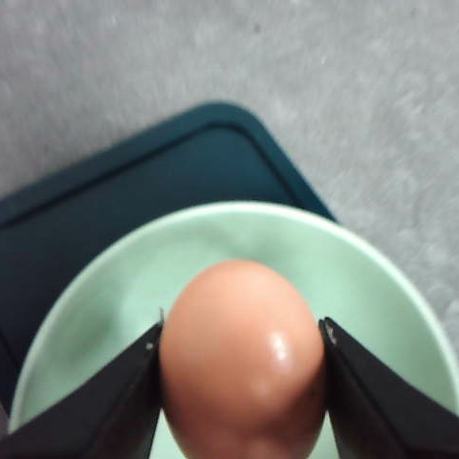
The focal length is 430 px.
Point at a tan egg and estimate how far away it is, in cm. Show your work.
Location: (242, 349)
Edges: (160, 359), (322, 359)
Size in the image = 322 - 160 = 162 px
Real size ≈ 3.8 cm
Distance from the camera = focal length × real size / size in the image = 430 × 3.8 / 162 = 10.1 cm
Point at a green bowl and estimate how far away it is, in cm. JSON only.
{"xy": [348, 282], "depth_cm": 16.7}
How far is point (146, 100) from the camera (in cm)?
23.7
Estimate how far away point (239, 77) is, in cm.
25.2
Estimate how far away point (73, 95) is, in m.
0.23
